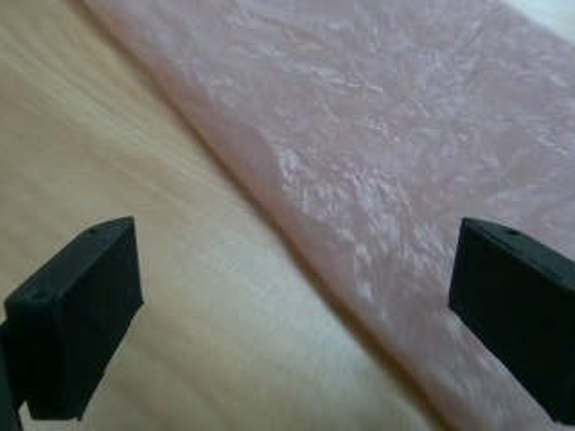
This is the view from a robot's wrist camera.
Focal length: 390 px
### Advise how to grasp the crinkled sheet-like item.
Pinch a fold gently

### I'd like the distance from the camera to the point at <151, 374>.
Approx. 116 mm.

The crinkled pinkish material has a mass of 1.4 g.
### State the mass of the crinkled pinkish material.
1.4 g

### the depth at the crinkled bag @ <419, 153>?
Approx. 151 mm.

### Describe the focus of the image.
Soft and slightly blurry

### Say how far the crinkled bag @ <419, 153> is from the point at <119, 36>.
Approx. 142 mm.

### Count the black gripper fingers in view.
Two

